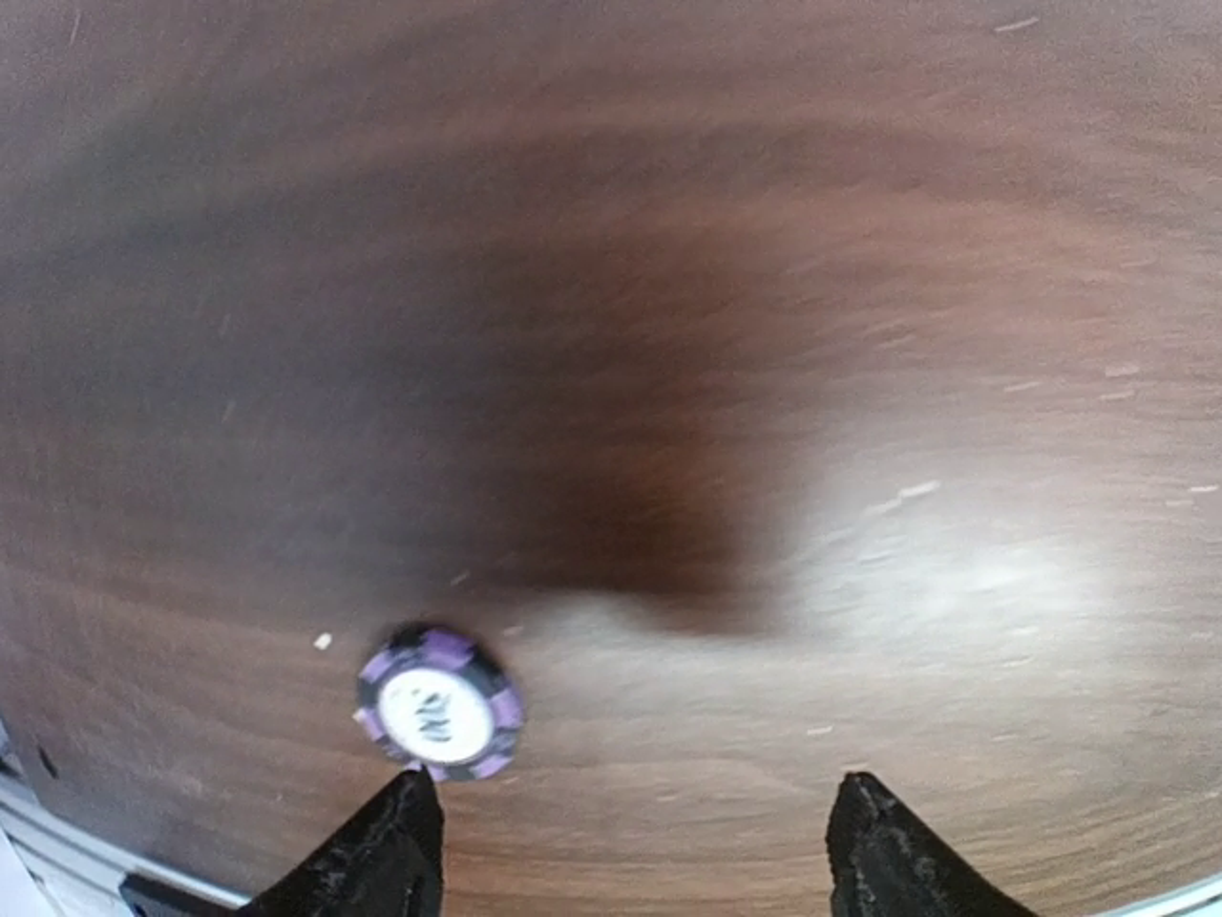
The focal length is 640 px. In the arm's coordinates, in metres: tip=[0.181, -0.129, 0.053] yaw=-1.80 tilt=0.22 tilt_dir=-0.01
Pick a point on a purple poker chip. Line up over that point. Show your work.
Purple poker chip: at (440, 707)
Going straight down, the gripper lands at: (644, 669)
Offset right in the image ≈ -0.047 m
Offset up in the image ≈ -0.010 m
Image right, in the arm's axes = (cos(yaw), sin(yaw)) = (cos(-1.80), sin(-1.80)) = (-0.227, -0.974)
Image up, in the arm's axes = (-sin(yaw), cos(yaw)) = (0.974, -0.227)
Move = offset right × image right + offset up × image up = -0.047 × (-0.227, -0.974) + (-0.010) × (0.974, -0.227) = (0.001, 0.048) m
New position = tip + move = (0.181, -0.129) + (0.001, 0.048) = (0.182, -0.081) m
Length of the move = √(0.001² + 0.048²) = 0.048 m
Lined up before the move (within 0.02 m)? 0.048 ≥ 0.02, so no
